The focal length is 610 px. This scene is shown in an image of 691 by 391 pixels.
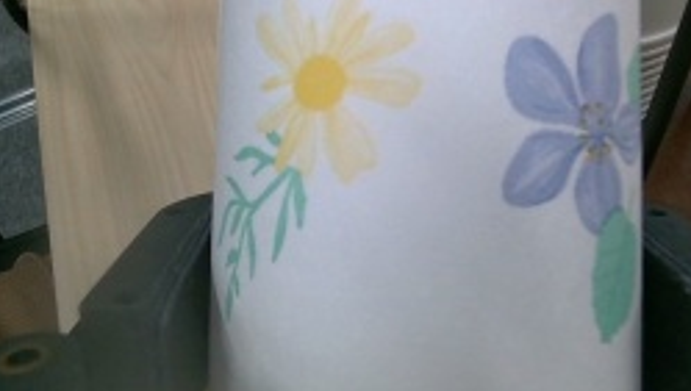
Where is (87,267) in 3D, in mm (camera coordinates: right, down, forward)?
(-107, 30, 252)

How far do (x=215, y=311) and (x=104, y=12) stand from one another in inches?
13.19

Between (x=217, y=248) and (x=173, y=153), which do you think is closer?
(x=217, y=248)

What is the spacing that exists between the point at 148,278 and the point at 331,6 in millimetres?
35

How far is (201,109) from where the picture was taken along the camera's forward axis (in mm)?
294

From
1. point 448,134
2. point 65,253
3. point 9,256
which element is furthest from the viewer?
point 9,256

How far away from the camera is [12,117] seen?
1.28 metres

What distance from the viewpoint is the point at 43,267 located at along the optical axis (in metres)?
0.37

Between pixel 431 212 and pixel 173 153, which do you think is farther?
pixel 173 153

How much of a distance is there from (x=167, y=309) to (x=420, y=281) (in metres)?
0.03

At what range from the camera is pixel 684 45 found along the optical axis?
0.14 m

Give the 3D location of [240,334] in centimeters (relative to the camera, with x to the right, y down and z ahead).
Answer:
(-1.1, 1.4, 6.1)

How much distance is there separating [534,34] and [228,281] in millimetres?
38

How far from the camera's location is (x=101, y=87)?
0.32 meters

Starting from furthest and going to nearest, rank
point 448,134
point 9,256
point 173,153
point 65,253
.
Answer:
point 9,256, point 173,153, point 65,253, point 448,134

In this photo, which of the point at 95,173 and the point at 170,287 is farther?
the point at 95,173

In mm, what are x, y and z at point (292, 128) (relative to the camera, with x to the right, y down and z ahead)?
(-5, -6, 57)

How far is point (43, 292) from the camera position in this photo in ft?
1.16

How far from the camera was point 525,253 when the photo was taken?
0.05 meters

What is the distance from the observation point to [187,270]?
0.07 metres

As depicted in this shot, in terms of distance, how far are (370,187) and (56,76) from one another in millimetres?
323

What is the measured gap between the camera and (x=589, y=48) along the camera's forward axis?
5.6 centimetres

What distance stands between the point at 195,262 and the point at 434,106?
35 millimetres
